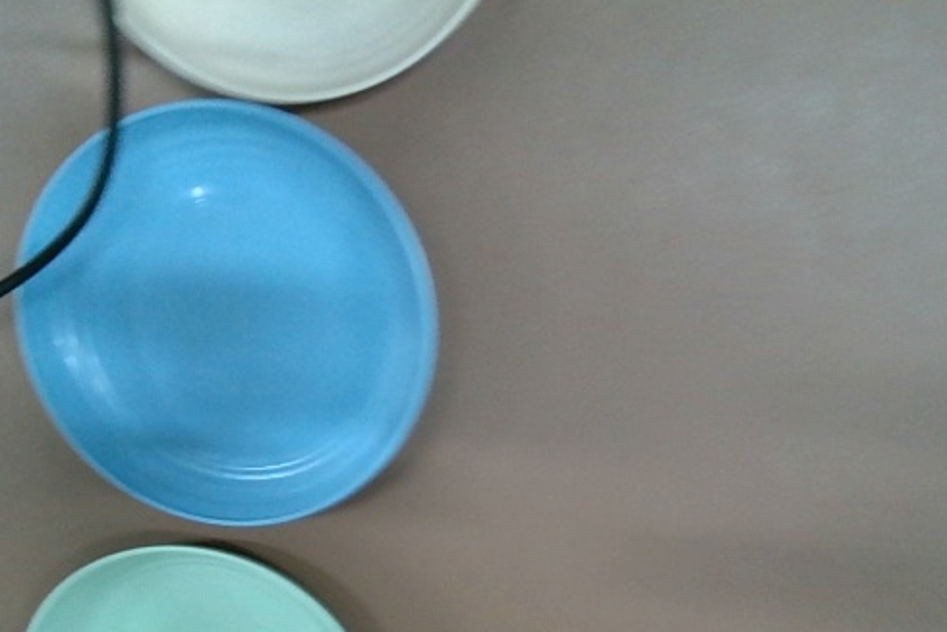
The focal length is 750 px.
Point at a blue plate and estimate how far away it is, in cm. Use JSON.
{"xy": [230, 341], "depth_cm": 36.4}
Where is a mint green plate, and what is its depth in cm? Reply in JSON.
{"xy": [221, 615], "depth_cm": 40.5}
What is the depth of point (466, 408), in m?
0.37
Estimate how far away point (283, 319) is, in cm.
35.8
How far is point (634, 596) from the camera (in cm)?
39.3
